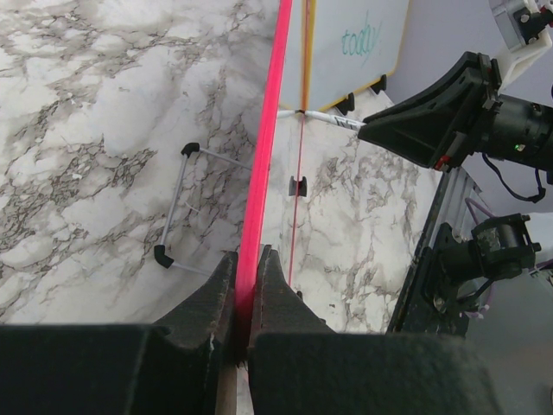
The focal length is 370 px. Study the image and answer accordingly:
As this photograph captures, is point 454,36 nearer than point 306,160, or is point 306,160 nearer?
point 306,160

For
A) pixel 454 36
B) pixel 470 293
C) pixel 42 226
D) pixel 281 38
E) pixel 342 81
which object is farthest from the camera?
pixel 454 36

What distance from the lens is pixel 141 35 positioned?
0.469 meters

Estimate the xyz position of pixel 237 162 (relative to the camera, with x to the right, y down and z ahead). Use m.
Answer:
(-0.050, -0.056, 0.473)

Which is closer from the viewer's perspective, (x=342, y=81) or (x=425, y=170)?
(x=342, y=81)

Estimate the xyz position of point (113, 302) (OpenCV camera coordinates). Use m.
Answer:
(-0.144, 0.084, 0.325)

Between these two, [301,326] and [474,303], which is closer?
[301,326]

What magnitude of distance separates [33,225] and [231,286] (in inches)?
11.12

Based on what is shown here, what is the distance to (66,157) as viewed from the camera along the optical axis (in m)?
0.351

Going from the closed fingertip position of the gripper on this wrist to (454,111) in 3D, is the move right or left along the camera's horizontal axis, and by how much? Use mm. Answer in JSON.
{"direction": "right", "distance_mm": 173}

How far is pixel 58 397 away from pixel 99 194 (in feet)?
1.183

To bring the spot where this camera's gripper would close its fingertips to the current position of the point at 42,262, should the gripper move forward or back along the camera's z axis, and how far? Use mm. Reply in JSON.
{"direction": "forward", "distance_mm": 156}

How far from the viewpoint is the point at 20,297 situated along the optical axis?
28.6cm

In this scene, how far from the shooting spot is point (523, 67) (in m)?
0.311

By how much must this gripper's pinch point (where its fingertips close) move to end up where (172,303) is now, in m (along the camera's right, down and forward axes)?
(-0.089, 0.072, 0.208)

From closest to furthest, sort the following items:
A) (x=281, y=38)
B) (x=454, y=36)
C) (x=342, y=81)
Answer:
1. (x=281, y=38)
2. (x=342, y=81)
3. (x=454, y=36)

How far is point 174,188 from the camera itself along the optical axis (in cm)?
40.7

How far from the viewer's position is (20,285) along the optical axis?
0.948ft

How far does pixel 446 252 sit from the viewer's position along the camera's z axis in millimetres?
649

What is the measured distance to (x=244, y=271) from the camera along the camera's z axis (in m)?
0.110

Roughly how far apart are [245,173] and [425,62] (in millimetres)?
520

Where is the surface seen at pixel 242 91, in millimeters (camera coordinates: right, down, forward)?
(-50, -168, 540)

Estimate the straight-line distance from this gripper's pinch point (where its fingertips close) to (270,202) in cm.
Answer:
33.4

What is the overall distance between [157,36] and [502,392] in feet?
2.492

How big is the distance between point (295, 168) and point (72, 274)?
32.1cm

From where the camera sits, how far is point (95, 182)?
1.175 ft

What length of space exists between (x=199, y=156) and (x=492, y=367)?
0.591 meters
